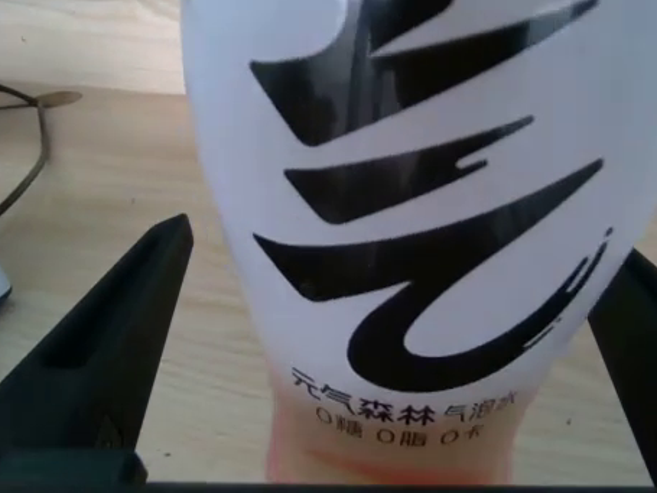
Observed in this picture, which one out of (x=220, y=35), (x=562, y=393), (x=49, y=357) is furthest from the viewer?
(x=562, y=393)

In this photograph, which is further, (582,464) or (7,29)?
(7,29)

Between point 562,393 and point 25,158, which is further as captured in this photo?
point 25,158

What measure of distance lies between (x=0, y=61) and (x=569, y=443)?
611mm

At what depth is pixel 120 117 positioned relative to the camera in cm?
43.3

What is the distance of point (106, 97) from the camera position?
47.4 cm

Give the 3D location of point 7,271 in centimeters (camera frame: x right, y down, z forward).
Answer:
(-17.4, 1.3, 26.4)

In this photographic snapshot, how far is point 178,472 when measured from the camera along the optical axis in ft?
0.56

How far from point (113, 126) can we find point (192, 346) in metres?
0.28

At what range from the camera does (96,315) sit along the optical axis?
0.285 ft

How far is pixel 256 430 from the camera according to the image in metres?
0.18

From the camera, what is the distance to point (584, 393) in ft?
0.61

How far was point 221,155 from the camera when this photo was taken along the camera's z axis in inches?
2.31

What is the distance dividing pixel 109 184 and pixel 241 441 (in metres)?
0.23

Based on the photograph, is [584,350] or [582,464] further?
[584,350]

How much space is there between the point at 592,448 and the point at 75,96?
51.7 centimetres

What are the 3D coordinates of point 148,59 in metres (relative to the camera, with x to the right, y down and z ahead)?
(-0.174, -0.180, 0.464)

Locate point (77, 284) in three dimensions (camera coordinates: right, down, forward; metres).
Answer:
(-0.131, 0.019, 0.252)

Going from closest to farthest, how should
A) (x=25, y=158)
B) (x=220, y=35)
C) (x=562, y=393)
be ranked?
1. (x=220, y=35)
2. (x=562, y=393)
3. (x=25, y=158)

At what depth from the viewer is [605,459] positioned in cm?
16.6

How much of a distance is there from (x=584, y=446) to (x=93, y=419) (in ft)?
0.55

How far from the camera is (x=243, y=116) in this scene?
5.4cm

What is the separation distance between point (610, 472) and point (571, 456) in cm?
1.3
